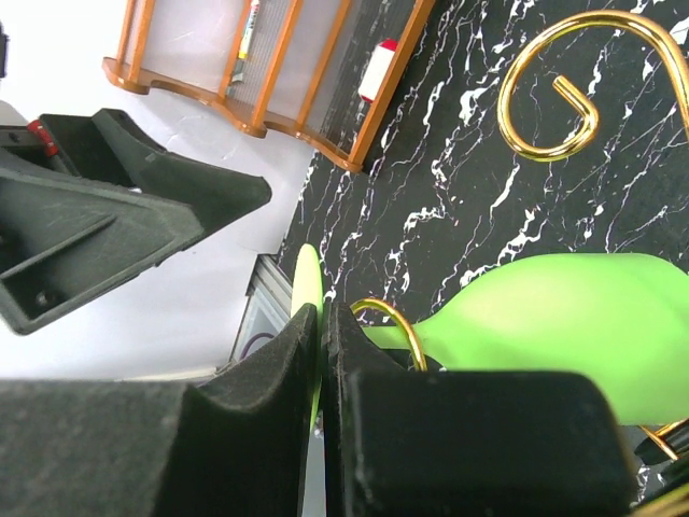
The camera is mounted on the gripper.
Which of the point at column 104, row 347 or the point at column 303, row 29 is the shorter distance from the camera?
point at column 303, row 29
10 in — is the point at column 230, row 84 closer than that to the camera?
no
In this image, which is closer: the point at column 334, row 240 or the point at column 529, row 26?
point at column 529, row 26
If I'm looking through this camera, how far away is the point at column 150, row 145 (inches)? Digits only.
10.3
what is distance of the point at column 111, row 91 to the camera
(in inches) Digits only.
21.3
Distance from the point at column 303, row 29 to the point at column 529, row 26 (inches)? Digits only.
13.3
